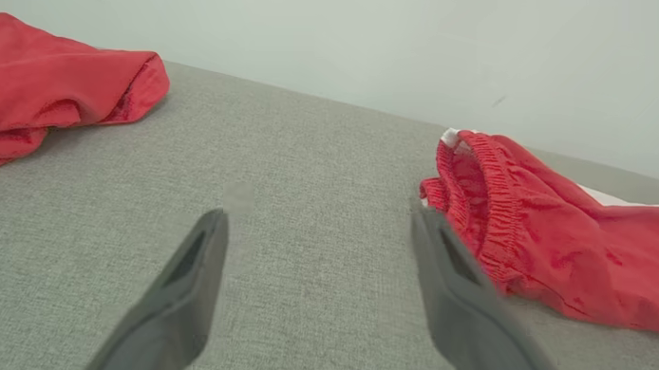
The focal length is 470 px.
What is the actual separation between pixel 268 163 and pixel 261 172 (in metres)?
0.015

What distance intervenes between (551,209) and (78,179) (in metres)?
0.308

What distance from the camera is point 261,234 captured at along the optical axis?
0.944ft

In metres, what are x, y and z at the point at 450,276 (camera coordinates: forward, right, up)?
(0.088, 0.023, -0.018)

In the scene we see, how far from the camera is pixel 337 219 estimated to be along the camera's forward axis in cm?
31.5

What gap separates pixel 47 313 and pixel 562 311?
29.5 cm

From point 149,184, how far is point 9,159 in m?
0.092

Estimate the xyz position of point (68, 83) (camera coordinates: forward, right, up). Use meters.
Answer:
(0.308, -0.177, 0.069)

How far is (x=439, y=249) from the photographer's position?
3.77 inches

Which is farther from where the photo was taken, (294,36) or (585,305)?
(294,36)

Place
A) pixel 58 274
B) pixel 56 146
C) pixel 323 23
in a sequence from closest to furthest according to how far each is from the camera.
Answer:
pixel 58 274 → pixel 56 146 → pixel 323 23

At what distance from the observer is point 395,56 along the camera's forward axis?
2.178 ft

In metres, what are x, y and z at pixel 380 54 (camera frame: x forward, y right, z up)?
(0.663, 0.071, 0.183)

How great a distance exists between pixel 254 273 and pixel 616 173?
454mm

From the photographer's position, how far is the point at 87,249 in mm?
253

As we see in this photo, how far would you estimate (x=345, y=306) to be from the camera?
0.259 metres

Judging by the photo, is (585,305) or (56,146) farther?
(56,146)

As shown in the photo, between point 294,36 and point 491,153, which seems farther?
point 294,36

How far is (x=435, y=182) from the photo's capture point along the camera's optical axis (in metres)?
0.333

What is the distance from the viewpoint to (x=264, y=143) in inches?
14.95

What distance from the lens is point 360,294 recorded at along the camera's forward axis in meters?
0.267

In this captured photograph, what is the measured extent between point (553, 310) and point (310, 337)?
0.161 m

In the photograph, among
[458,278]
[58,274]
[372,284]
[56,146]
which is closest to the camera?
[458,278]
